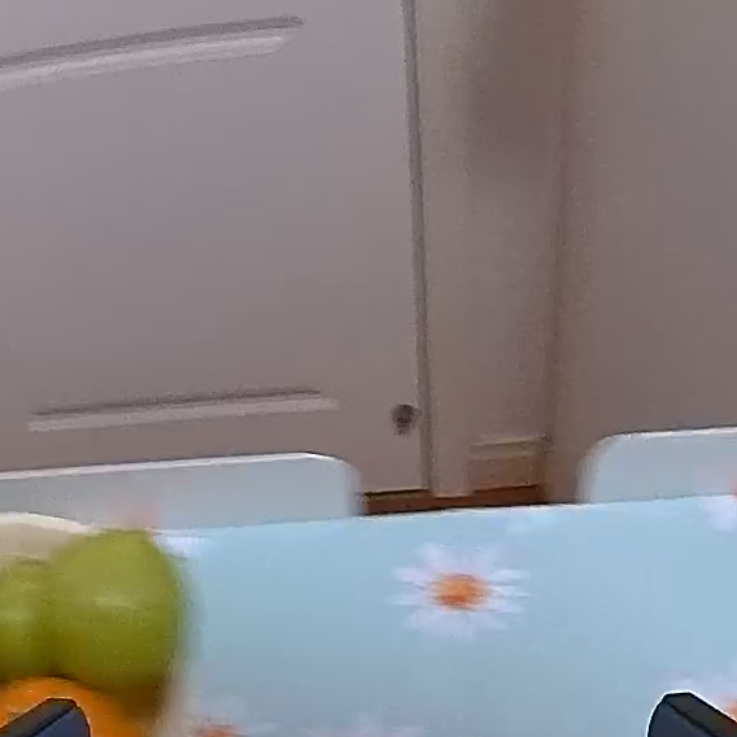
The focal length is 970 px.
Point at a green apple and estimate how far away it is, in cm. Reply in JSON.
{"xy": [118, 607], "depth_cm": 31.1}
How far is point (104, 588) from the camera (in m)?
0.31
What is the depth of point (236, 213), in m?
1.26
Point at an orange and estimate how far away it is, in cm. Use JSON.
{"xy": [118, 736], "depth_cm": 30.7}
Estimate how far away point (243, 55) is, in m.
1.12
